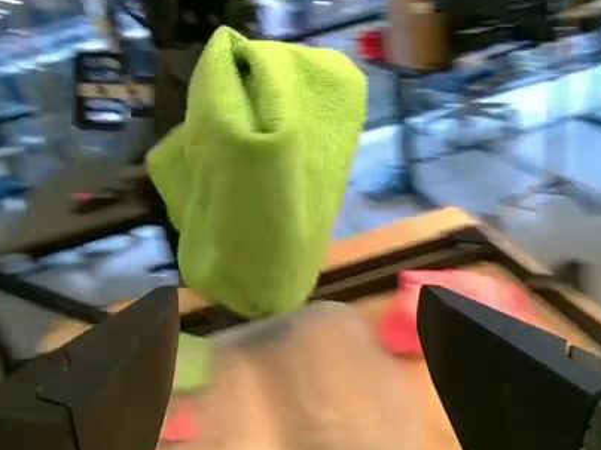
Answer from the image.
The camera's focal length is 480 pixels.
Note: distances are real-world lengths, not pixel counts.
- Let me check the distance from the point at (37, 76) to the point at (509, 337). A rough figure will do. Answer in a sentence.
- In the real scene, the point at (37, 76) and the point at (509, 337) are separated by 376 cm, point to point.
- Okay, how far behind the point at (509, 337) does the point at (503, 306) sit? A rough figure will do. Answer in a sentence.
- Measured from the camera, the point at (503, 306) sits behind the point at (509, 337) by 57 cm.
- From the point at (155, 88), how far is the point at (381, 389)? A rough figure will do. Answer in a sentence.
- Measured in 3D, the distance from the point at (155, 88) to the point at (381, 389) is 42 cm.
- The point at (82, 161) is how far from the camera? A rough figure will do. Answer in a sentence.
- The image puts the point at (82, 161) at a depth of 149 cm.
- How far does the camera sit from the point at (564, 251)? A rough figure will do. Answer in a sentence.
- The z-distance from the camera to the point at (564, 251) is 220 cm.
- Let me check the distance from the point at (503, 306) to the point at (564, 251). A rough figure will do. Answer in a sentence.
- The direct distance between the point at (503, 306) and the point at (564, 251) works out to 179 cm.
